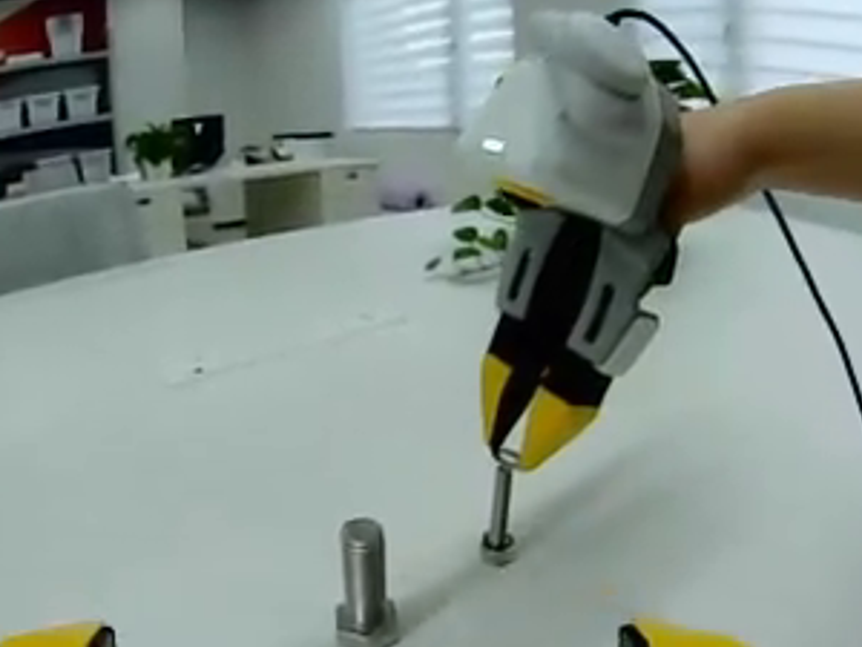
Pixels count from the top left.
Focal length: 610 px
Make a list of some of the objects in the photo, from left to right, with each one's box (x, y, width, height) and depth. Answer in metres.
white storage bin: [46, 14, 37, 44]; 3.483 m
green potted plant: [126, 124, 55, 54]; 2.784 m
black monitor: [170, 115, 54, 58]; 2.886 m

